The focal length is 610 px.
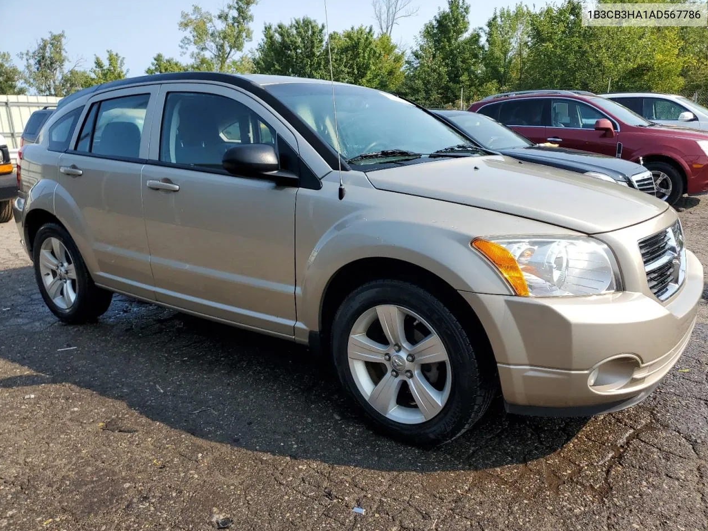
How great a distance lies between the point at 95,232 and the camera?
409 centimetres

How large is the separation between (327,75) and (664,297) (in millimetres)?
50988

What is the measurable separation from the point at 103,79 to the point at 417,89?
28623mm

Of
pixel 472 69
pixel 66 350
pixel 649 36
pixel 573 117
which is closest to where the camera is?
pixel 66 350

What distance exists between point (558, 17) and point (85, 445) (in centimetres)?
3481

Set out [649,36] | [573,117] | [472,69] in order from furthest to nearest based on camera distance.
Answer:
[472,69]
[649,36]
[573,117]

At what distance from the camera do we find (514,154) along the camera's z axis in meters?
6.80

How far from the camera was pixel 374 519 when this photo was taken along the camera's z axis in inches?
91.0

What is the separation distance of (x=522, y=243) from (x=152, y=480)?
1.84 m

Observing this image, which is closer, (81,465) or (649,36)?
(81,465)

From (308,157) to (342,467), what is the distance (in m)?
1.48

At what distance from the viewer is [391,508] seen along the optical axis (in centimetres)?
237

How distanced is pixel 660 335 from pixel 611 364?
0.25m

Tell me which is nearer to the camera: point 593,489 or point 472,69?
point 593,489

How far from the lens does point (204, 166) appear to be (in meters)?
3.45

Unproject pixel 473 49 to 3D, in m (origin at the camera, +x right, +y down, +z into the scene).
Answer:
(8.75, -15.80, 44.63)

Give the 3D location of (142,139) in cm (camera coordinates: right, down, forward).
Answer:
(-131, -78, 379)

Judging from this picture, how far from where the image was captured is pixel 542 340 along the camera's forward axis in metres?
2.36

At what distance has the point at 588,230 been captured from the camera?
8.05 ft

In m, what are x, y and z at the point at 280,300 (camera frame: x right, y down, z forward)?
(-0.38, 0.18, 3.15)

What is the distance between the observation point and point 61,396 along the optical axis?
11.3 feet

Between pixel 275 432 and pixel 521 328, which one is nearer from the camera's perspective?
pixel 521 328

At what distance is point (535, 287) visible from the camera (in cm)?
238
